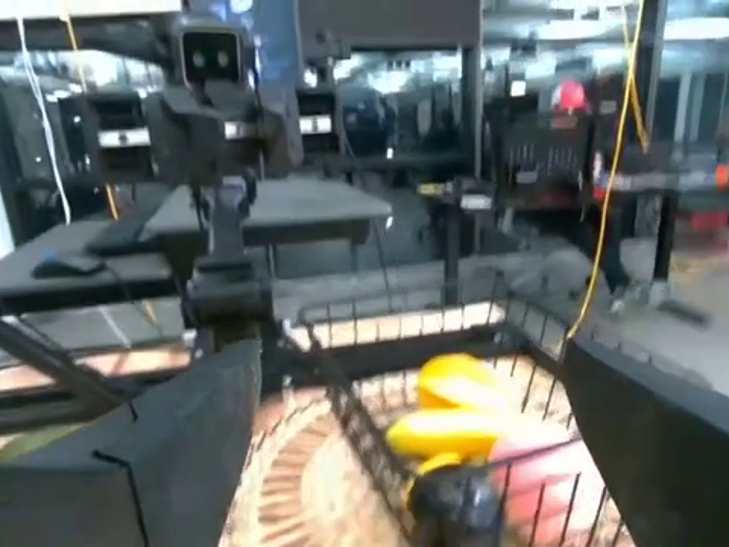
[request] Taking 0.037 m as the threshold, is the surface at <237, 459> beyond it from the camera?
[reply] Yes.
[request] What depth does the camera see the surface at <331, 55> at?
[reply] 1.24 m.
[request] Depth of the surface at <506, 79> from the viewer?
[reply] 3.54 m.
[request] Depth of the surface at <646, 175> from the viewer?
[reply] 2.44 m.
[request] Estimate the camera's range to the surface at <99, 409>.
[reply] 0.54 m.
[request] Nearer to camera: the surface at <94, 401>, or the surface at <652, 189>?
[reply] The surface at <94, 401>.
